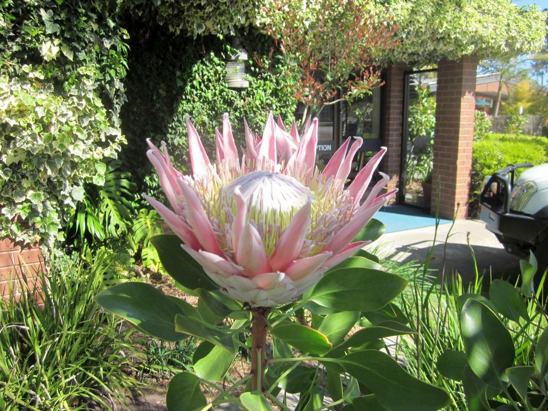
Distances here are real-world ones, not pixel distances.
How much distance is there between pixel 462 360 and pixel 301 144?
1.67 ft

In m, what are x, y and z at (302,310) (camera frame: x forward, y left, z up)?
(1.19, -0.08, -0.29)

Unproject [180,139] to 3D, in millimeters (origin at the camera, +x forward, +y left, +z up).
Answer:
(5316, 1148, 801)

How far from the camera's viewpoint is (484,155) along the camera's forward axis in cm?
798

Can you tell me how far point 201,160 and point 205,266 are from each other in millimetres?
248

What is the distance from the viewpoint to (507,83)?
43285 millimetres

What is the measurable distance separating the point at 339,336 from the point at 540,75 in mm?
51025

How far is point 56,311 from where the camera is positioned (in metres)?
2.51

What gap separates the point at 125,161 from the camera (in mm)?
5357

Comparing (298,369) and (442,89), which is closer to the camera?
(298,369)

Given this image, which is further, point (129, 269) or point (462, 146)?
point (462, 146)

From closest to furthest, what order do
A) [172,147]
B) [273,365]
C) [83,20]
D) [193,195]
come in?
1. [193,195]
2. [273,365]
3. [83,20]
4. [172,147]

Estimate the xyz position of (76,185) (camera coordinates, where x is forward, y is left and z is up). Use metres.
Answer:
(3.74, 1.70, 0.17)

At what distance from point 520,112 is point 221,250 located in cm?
3500

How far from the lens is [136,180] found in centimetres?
541

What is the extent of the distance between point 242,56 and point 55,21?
259cm

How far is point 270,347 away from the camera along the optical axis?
2788mm

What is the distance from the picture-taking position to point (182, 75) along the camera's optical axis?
5123 millimetres

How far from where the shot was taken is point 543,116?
2878 centimetres

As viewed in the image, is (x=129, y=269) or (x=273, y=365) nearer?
(x=273, y=365)

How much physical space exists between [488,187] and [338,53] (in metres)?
2.36

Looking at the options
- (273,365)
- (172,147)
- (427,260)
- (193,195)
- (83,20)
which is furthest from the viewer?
(172,147)

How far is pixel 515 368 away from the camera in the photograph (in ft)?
2.32
